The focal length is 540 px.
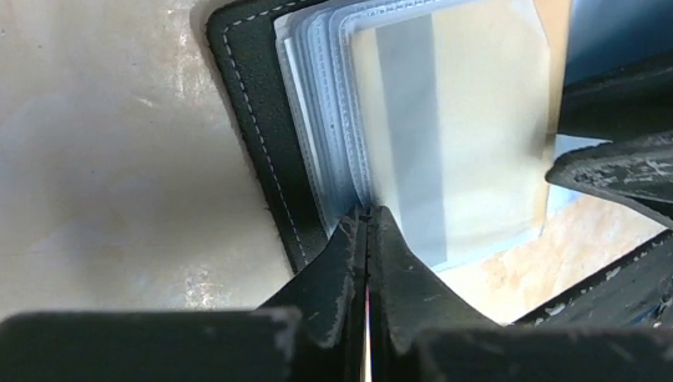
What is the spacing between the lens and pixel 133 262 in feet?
0.402

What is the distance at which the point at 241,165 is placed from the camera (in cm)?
12.9

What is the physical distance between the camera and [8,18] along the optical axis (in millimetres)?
89

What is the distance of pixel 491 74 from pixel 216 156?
0.069m

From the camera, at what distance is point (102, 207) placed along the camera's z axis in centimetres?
11.3

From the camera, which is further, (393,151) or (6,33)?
(393,151)

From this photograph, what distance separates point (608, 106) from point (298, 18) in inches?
3.46

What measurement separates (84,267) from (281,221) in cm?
4.6

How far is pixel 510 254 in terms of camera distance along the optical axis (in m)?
0.233

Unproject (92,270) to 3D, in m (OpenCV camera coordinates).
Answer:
(-0.051, 0.016, 0.118)

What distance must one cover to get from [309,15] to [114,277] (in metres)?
0.071

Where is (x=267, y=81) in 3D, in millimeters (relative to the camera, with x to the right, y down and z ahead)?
(-15, -24, 119)

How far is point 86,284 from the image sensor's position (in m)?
0.118

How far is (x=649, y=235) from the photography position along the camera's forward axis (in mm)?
345

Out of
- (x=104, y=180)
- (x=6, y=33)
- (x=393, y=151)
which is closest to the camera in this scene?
(x=6, y=33)

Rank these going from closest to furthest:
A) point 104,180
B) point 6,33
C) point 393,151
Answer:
point 6,33, point 104,180, point 393,151

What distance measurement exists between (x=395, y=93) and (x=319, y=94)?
0.018 meters

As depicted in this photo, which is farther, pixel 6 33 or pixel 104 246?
pixel 104 246

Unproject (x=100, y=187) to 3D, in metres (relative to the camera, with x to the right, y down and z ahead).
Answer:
(-0.047, -0.001, 0.111)

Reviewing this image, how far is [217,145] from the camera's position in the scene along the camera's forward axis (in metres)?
0.123

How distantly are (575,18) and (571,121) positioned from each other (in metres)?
0.029

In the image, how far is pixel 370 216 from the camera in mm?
138
